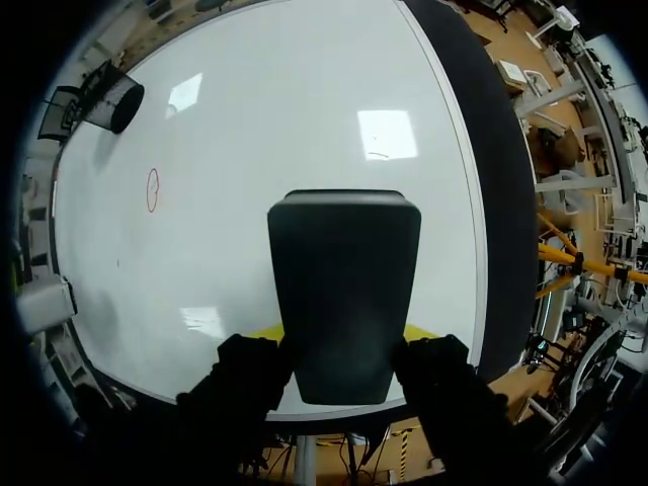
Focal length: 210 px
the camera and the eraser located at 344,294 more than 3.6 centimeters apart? yes
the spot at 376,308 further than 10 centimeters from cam no
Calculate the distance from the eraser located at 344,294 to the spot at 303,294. 1.5 centimeters
